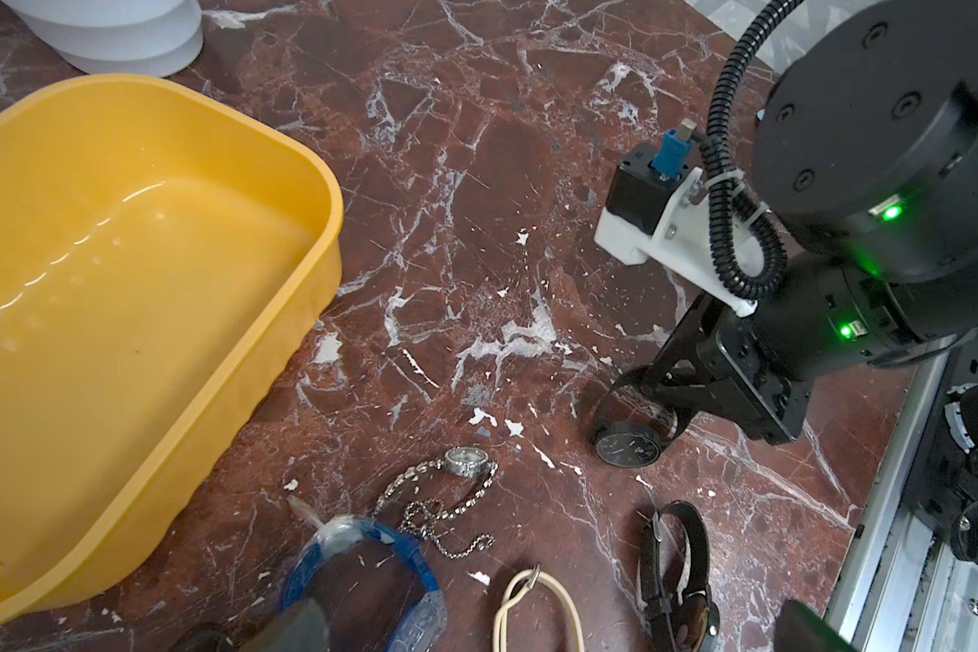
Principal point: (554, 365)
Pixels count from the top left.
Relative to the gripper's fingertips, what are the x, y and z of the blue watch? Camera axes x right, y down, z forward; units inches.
(-4.3, 1.1, 5.2)

